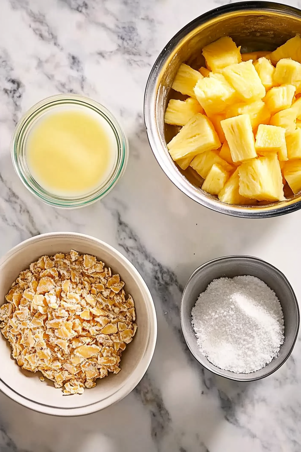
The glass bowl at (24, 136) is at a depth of 54.1 cm.
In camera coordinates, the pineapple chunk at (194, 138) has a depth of 48.9 cm.
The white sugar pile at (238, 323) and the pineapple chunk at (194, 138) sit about 16.0 cm from each other.
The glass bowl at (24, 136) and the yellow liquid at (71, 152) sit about 4.4 cm from each other.
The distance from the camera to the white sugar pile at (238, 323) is 53.1 cm.
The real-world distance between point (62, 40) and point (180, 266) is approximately 22.8 cm.
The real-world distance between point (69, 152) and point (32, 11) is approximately 13.9 cm.
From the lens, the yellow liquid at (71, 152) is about 53.5 cm away.
